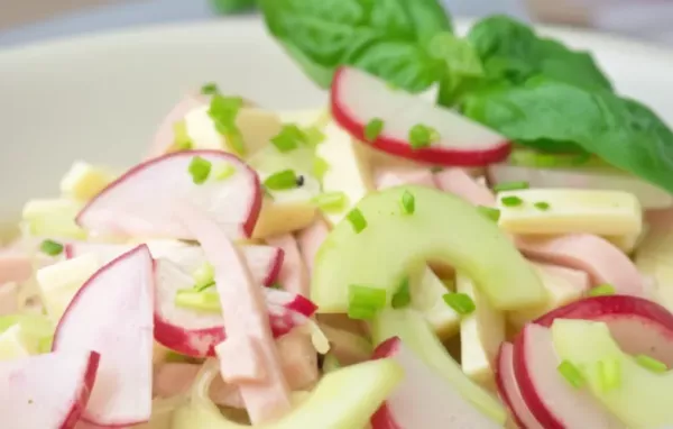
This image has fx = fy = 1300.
Could you estimate how far pixel <22, 368> is from the camera? Answer in centimetres. Number only.
=> 19.7
distance camera the chopped chive seen at <228, 120>
Answer in centimetres. Number only.
=> 25.3
Work out how far the pink sausage slice seen at <241, 315> is from the camera's viewpoint. Answer in centimetres. Number only.
=> 20.2
Could you tell me how far apart pixel <355, 167> and the curved cucumber piece seen at <418, 246> really are? Answer in centimetres. Number only.
=> 3.1
Hey, which is nearer the camera, the curved cucumber piece seen at <418, 246> or the basil leaf seen at <531, 55>?
=> curved cucumber piece
Is it pixel <427, 338> or pixel <355, 167> that's closer to the camera?
=> pixel <427, 338>
distance from camera to the yellow cheese cube seen at <569, 211>? Answer in centimetres. Number only.
=> 23.5
Estimate, in the real 3D scene, the distance from the pink sausage slice seen at <241, 315> to the chopped chive seen at <228, 120>. Answer in centimetres. Number only.
=> 6.1
